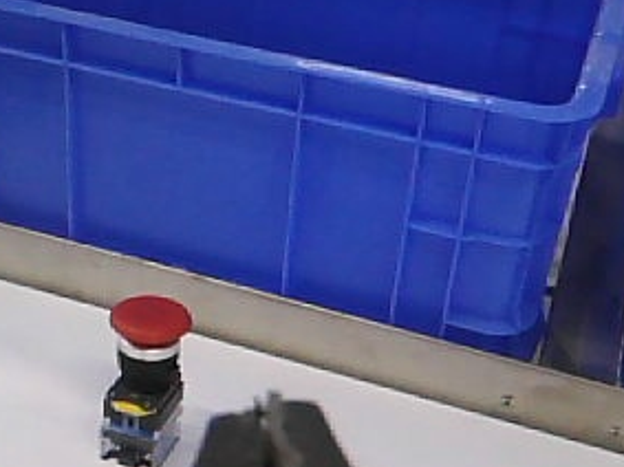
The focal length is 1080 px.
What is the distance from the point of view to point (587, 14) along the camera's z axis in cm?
80.3

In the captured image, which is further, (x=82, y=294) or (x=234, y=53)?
(x=82, y=294)

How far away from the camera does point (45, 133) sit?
628mm

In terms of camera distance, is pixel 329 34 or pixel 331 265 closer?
pixel 331 265

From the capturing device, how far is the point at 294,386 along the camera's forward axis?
60.7 cm

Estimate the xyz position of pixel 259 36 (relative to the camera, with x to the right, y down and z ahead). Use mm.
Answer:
(-43, -162, 884)

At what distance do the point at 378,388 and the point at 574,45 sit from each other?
34.0cm

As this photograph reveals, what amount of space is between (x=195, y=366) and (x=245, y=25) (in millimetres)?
368

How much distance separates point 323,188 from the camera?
587mm

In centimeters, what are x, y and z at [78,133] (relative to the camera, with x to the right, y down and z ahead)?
(-13.5, -5.8, 62.0)

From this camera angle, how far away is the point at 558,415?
0.597 meters

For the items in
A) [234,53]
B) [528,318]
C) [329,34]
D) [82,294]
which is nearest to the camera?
[234,53]

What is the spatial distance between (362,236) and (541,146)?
112mm

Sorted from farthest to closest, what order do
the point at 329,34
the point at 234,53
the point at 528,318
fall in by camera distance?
the point at 329,34, the point at 528,318, the point at 234,53

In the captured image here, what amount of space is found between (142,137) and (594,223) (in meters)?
0.309

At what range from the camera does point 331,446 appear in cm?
10.1

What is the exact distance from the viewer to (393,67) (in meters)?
0.862

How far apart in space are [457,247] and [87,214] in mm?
225

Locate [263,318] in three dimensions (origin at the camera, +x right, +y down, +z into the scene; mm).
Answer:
(-28, 49, 629)

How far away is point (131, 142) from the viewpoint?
2.006 ft

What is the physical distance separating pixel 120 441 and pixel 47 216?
0.194 meters

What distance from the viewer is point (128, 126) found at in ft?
1.989

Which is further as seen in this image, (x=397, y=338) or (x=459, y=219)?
(x=397, y=338)
